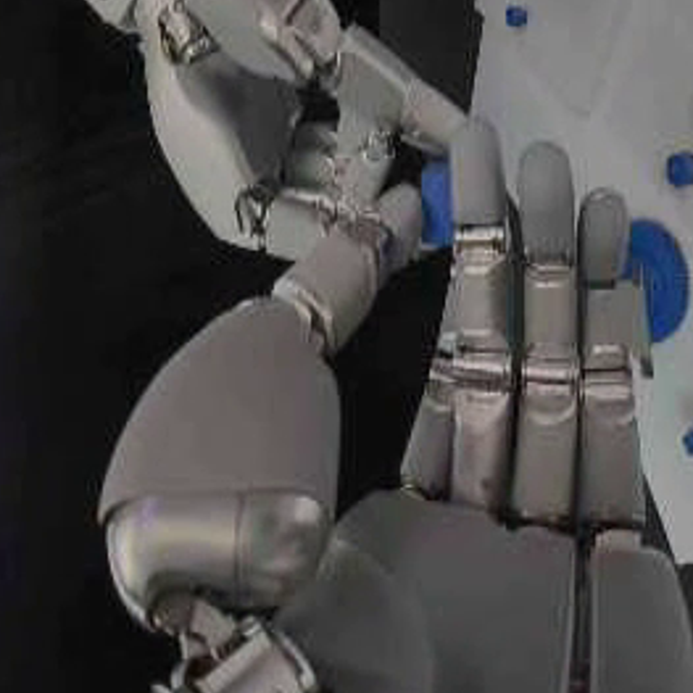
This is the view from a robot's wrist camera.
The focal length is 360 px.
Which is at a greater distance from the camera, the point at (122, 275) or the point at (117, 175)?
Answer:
point at (117, 175)
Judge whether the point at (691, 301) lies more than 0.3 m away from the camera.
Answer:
No
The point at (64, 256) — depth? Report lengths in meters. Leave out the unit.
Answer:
0.941
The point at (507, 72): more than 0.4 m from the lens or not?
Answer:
No
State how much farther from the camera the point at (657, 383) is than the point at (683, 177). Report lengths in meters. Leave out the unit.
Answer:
0.064
